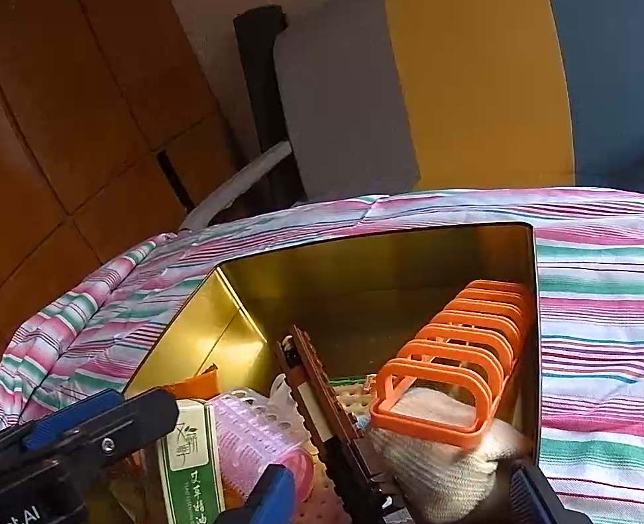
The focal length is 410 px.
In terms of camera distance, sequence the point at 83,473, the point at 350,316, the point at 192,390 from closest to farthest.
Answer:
the point at 83,473 < the point at 192,390 < the point at 350,316

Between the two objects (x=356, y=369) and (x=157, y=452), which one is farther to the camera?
(x=356, y=369)

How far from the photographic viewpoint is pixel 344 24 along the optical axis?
93.5cm

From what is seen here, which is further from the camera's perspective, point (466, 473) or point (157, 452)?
point (157, 452)

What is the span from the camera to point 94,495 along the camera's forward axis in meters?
0.216

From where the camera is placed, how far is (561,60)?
67.2 centimetres

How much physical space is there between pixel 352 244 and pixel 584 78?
715 mm

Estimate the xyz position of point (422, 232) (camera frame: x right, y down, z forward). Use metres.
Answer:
(0.069, -0.022, 0.280)

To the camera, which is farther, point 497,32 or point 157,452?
point 497,32

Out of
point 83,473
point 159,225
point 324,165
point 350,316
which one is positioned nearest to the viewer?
point 83,473

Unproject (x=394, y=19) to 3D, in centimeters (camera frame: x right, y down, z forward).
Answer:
(13.6, -59.8, 85.4)

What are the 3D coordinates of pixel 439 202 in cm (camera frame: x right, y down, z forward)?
(12.0, -6.5, 41.5)

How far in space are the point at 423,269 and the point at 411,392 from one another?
0.468 ft

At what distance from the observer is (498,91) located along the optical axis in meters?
0.782

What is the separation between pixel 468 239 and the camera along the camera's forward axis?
266mm

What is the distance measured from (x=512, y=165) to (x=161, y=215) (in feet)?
3.623

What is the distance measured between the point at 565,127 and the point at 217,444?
87.3 centimetres

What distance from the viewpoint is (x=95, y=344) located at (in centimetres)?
54.2

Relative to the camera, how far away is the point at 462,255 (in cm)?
27.4

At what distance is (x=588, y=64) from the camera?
2.101ft

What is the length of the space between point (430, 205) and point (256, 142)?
1.306m

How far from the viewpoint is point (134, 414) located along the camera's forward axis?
0.132 m

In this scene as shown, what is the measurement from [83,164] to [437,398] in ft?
4.353
